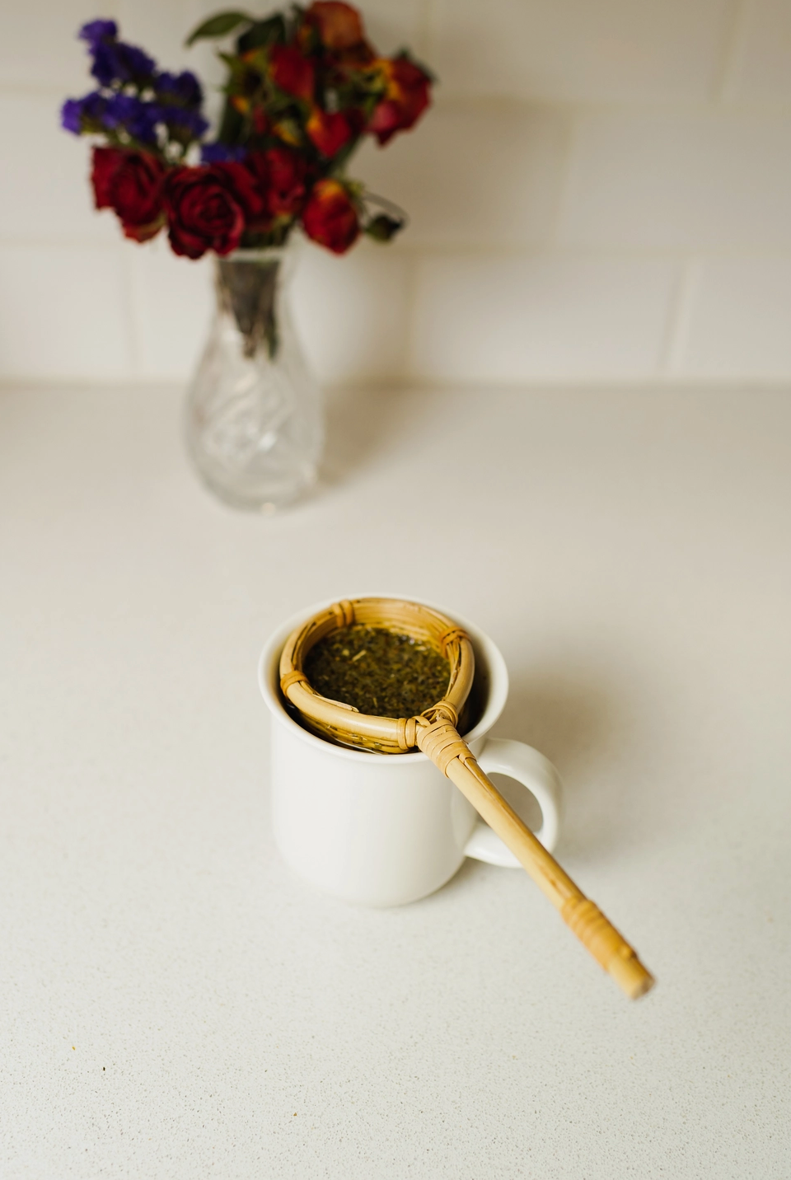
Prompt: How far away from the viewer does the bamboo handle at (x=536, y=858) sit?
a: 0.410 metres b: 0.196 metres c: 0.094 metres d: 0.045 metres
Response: a

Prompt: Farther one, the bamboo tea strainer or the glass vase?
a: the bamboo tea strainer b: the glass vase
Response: b

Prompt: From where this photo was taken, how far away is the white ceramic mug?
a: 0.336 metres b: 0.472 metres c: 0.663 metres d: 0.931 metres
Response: b

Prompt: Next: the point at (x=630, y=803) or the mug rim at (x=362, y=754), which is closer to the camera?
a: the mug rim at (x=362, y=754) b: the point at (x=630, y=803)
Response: a

